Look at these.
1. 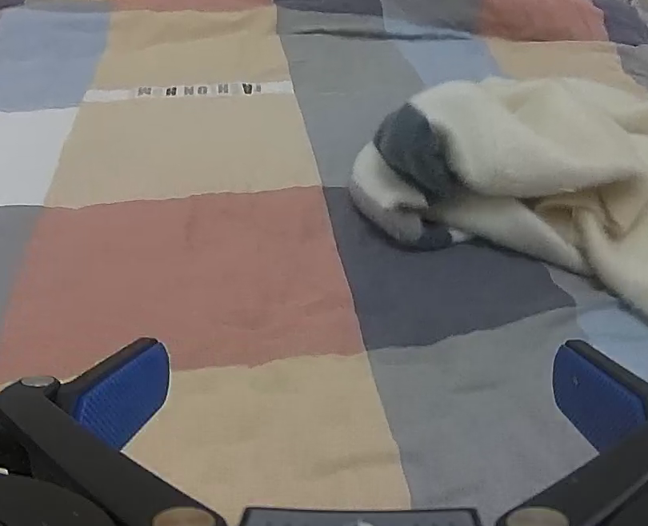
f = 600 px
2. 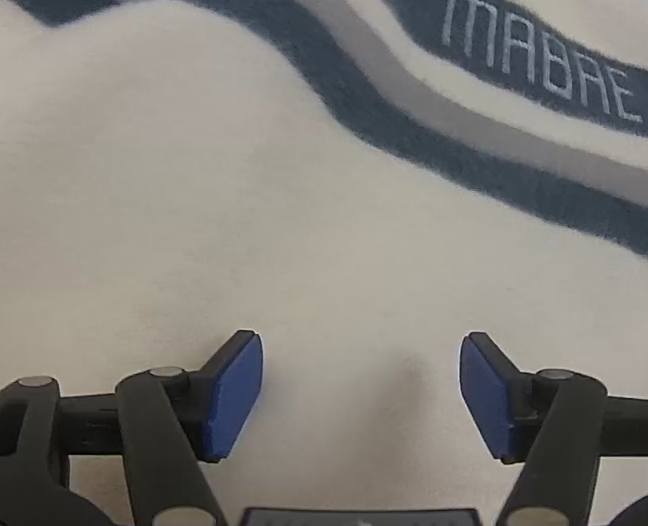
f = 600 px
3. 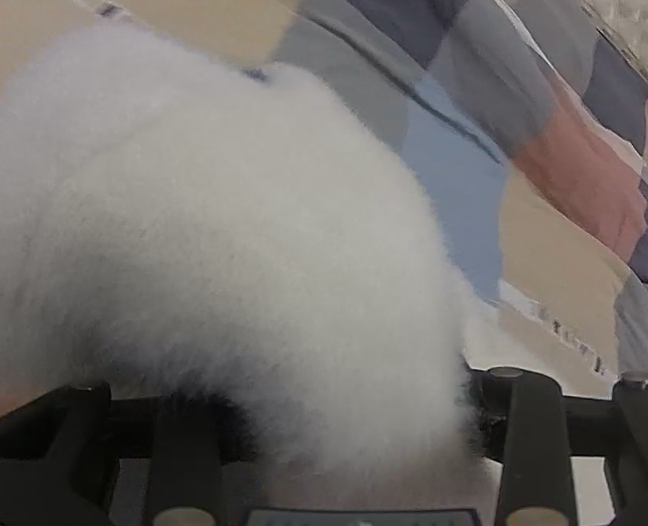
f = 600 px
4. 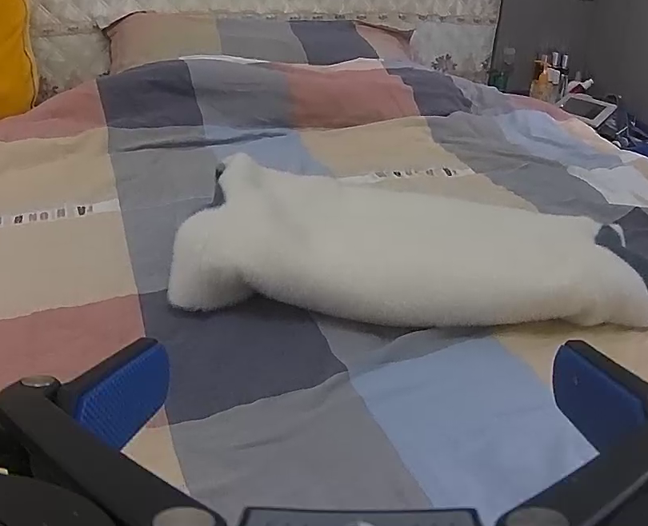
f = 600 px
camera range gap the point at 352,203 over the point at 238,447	0.26m
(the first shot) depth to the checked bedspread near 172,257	0.43m
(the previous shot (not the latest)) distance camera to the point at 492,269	0.64m
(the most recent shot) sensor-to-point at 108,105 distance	0.95m
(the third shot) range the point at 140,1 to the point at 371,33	0.28m
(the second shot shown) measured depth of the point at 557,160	0.28m
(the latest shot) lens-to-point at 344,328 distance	0.58m
